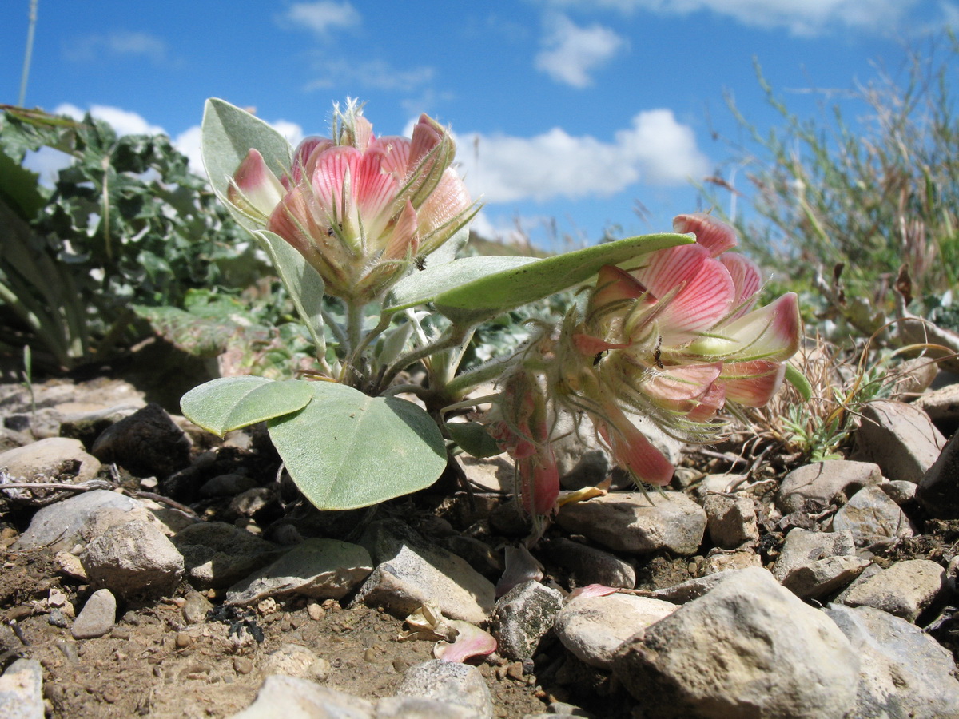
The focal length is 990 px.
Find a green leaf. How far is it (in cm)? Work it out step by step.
Location: (513, 279)
Opposite edges: (383, 307), (694, 239)
Span in the image = √((694 − 383)² + (307 − 239)²) = 318 px
Real span ≈ 4.8 cm
Distance = focal length × real span / span in the image = 990 × 4.8 / 318 = 14.9 cm
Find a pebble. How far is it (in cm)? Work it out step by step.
Location: (638, 522)
Opposite edges: (556, 517), (704, 526)
Span in the image = √((704 − 556)² + (526 − 517)²) = 148 px
Real span ≈ 2.7 cm
Distance = focal length × real span / span in the image = 990 × 2.7 / 148 = 18.1 cm
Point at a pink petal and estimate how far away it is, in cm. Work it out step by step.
Location: (757, 334)
Opposite edges: (690, 351), (801, 319)
Span in the image = √((801 − 690)² + (351 − 319)²) = 116 px
Real span ≈ 1.8 cm
Distance = focal length × real span / span in the image = 990 × 1.8 / 116 = 15.4 cm
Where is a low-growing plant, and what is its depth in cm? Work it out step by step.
Location: (435, 301)
Opposite edges: (215, 191), (795, 378)
Span in the image = √((795 − 215)² + (378 − 191)²) = 609 px
Real span ≈ 10.0 cm
Distance = focal length × real span / span in the image = 990 × 10.0 / 609 = 16.3 cm
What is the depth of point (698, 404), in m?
0.16
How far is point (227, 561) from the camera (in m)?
0.16
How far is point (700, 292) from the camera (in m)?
0.16
